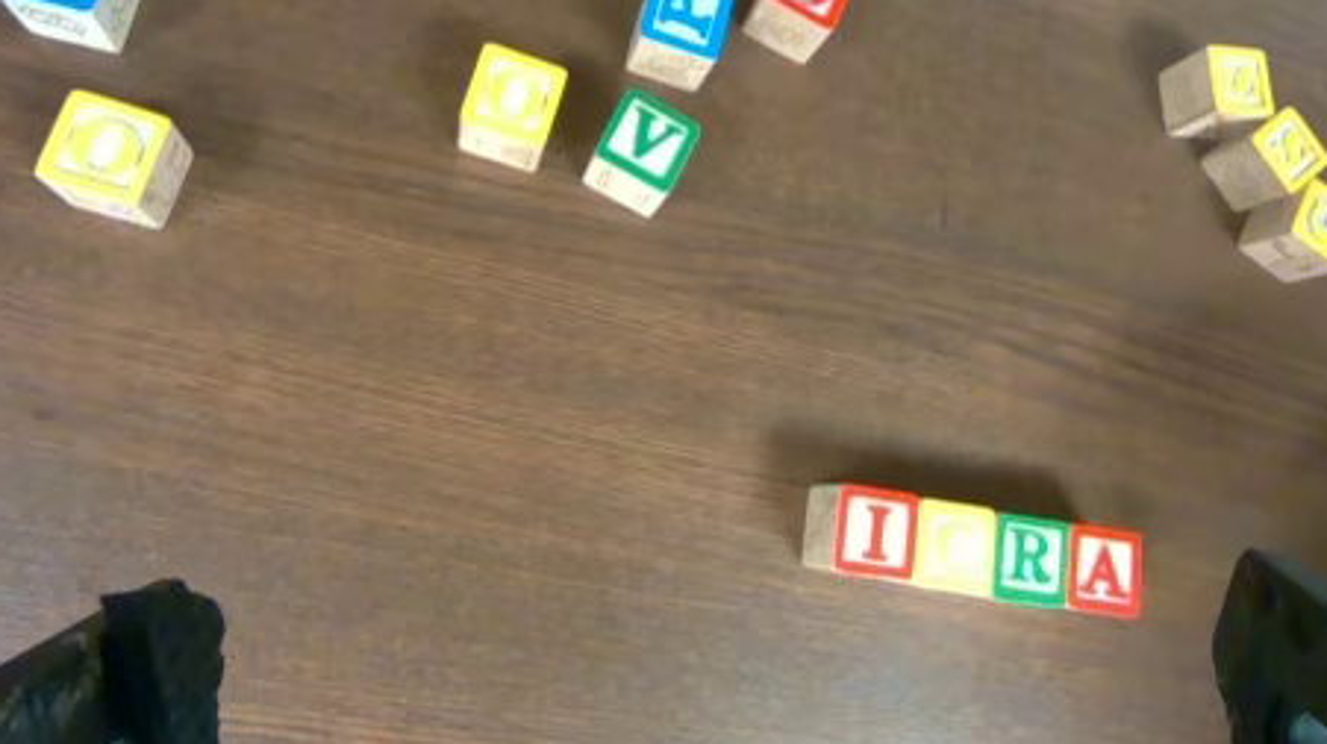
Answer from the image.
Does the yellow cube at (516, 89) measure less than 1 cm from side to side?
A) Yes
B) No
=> B
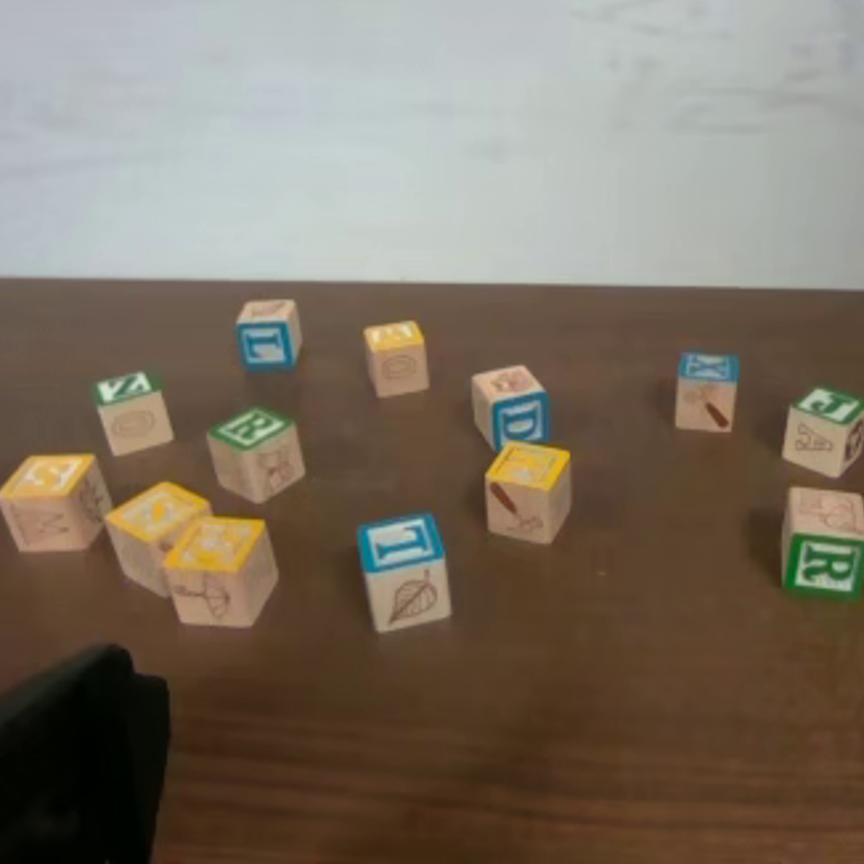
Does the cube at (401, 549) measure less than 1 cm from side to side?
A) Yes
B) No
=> B
